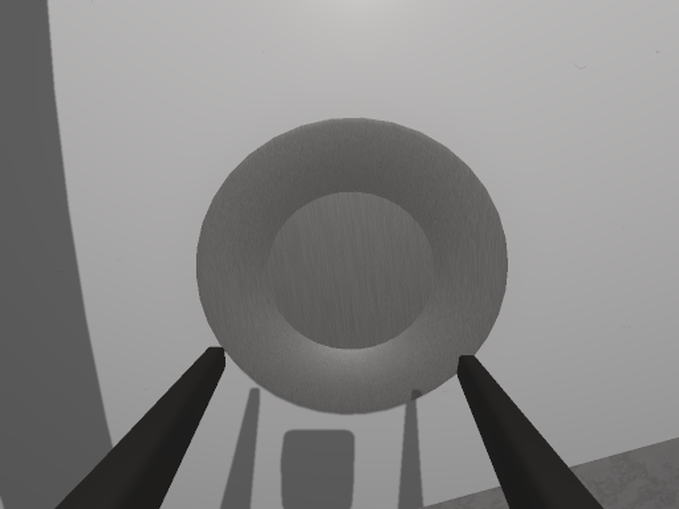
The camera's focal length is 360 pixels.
Question: I want to know how far point (x=551, y=367) is from the plate at (x=352, y=264). (Unit: cm)
Answer: About 15.5 cm.

Question: What's the depth to the plate at (x=352, y=264)? (Unit: cm)
Answer: About 22.2 cm.

Question: Give me the range from the camera to point (x=312, y=297). (Unit: cm)
Answer: About 22.8 cm.

Question: Please tell me whether point (x=478, y=141) or point (x=551, y=367) is farther from the camera.
Answer: Point (x=551, y=367).

